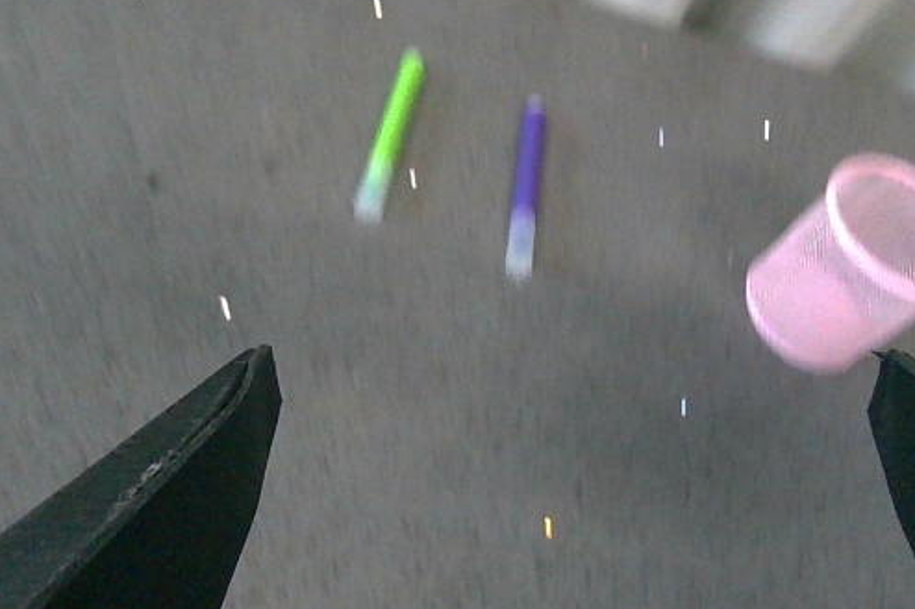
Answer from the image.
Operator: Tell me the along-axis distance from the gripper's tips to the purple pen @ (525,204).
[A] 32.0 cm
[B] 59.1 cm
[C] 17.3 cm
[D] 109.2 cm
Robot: A
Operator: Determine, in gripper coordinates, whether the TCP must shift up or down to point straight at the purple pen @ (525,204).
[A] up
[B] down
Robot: B
